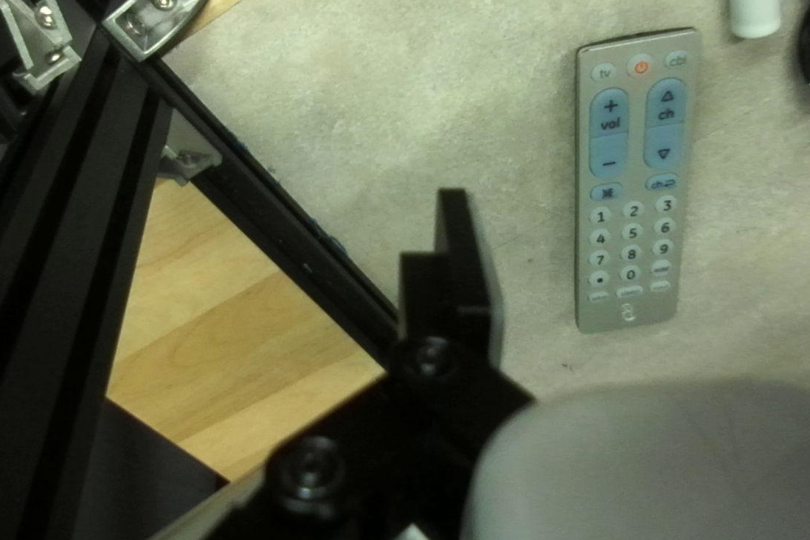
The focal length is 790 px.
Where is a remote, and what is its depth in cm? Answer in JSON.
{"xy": [636, 70], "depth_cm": 30.8}
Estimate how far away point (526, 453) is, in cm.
7.5
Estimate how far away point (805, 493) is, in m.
0.07
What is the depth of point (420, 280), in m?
0.13
